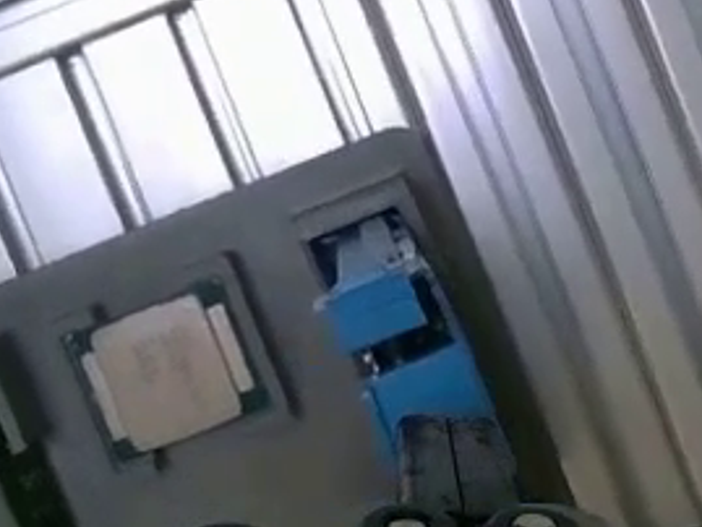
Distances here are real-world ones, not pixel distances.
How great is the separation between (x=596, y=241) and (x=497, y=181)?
0.04m

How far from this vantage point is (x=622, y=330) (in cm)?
34.3

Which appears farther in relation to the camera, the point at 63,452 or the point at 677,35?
the point at 63,452

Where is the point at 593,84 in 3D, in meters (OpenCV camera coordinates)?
(0.080, -0.059, 0.331)

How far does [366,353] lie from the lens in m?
0.19

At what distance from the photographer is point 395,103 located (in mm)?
333

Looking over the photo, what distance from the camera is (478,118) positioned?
0.33 m

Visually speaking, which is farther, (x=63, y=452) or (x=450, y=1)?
(x=63, y=452)

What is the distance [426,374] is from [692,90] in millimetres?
191

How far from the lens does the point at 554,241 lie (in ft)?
1.11

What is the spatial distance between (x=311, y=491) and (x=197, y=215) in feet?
0.32

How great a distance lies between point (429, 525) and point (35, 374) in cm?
25.2

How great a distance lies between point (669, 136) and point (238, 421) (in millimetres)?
167

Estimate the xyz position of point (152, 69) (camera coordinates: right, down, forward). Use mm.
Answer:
(-65, -64, 334)

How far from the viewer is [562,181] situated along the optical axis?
33.5cm

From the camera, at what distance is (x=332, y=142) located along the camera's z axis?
1.098ft

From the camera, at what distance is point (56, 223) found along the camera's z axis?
34.2 cm

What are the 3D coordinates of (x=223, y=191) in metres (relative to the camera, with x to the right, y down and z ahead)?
(-0.042, -0.024, 0.338)

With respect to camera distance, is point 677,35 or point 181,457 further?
point 181,457

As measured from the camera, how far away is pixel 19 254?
1.134 ft

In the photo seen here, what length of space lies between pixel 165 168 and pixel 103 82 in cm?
3.5
